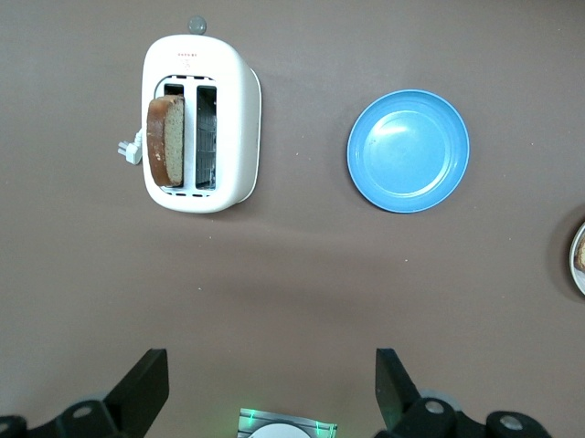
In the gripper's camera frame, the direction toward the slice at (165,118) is up.
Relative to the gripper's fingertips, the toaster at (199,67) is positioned 10.7 centimetres to the left, 22.8 centimetres up and 28.7 centimetres forward.
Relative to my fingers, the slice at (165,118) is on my left.
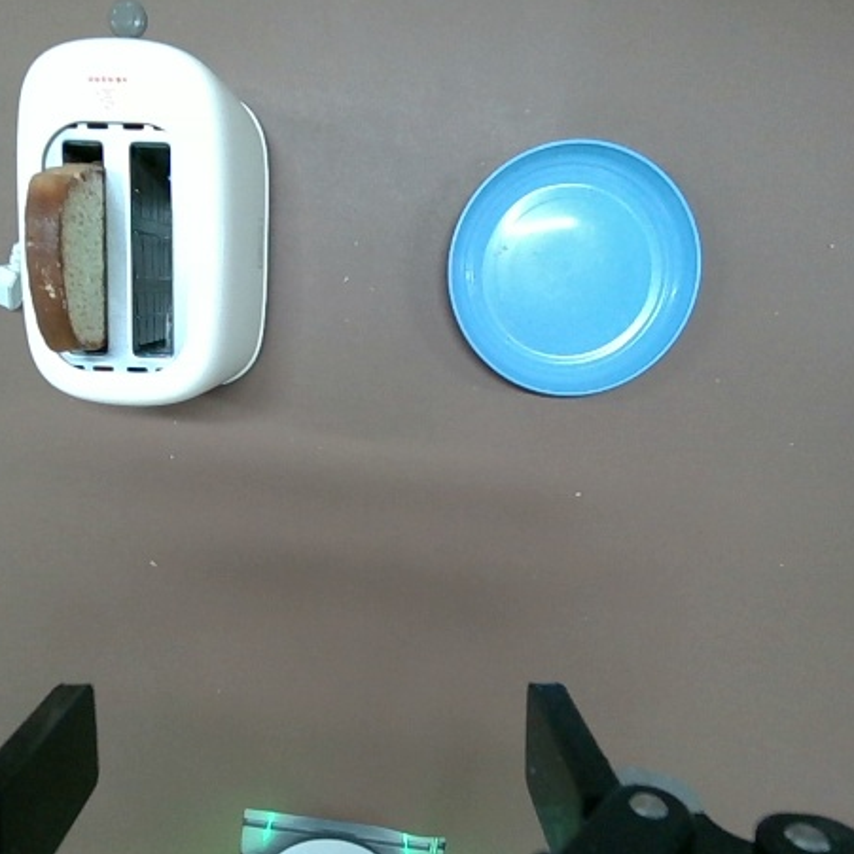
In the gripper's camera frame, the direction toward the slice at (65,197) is up.
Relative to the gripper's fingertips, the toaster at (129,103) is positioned 12.7 centimetres to the left, 22.7 centimetres up and 28.9 centimetres forward.
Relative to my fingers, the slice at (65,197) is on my left.
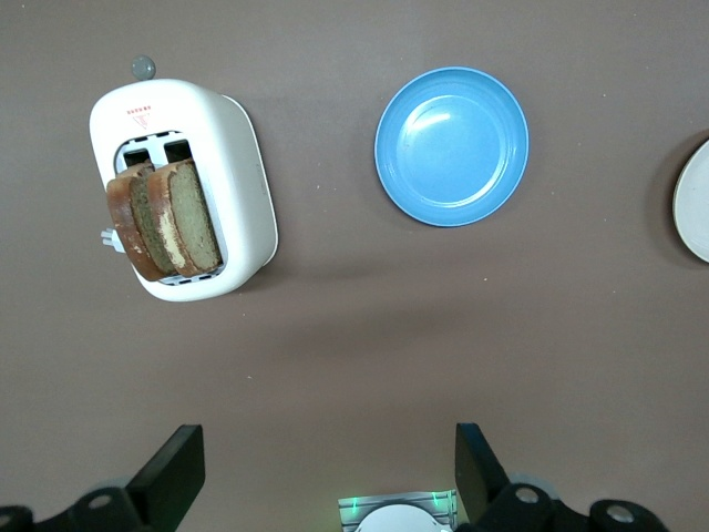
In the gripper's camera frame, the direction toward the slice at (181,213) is up.
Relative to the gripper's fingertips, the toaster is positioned 17.9 centimetres to the left, 18.3 centimetres up and 26.0 centimetres forward.
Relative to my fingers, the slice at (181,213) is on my left.
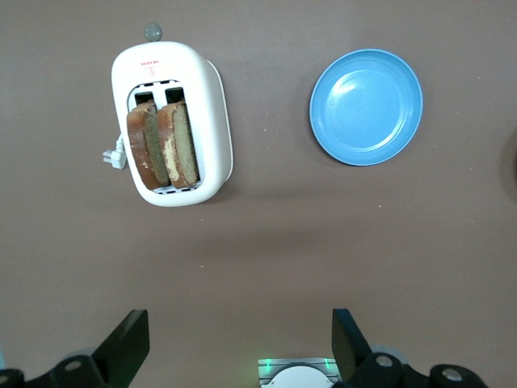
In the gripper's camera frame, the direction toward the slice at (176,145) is up.
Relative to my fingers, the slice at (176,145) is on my left.
